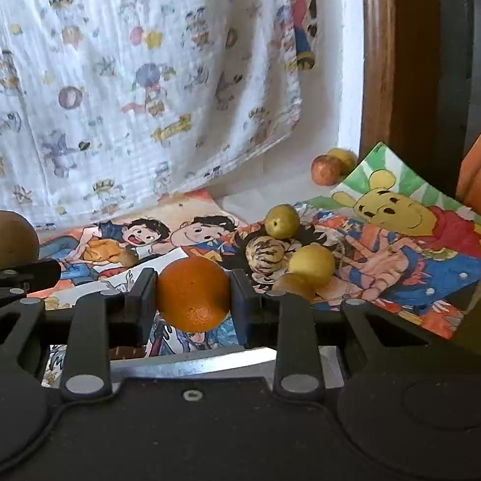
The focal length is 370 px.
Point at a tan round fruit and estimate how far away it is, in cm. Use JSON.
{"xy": [2, 240], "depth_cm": 20.2}
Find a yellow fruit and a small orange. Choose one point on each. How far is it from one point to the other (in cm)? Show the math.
Yellow fruit: at (282, 220), depth ~ 54.8 cm
Small orange: at (193, 289), depth ~ 12.3 cm
Difference in the image plane ~ 13.7 cm
Depth difference = 54.8 - 12.3 = 42.5 cm
Total distance = sqrt(difference in the image plane**2 + depth difference**2) = sqrt(13.7**2 + 42.5**2) = 44.7 cm
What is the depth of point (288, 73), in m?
0.662
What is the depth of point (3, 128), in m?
0.483
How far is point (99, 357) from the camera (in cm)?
6.4
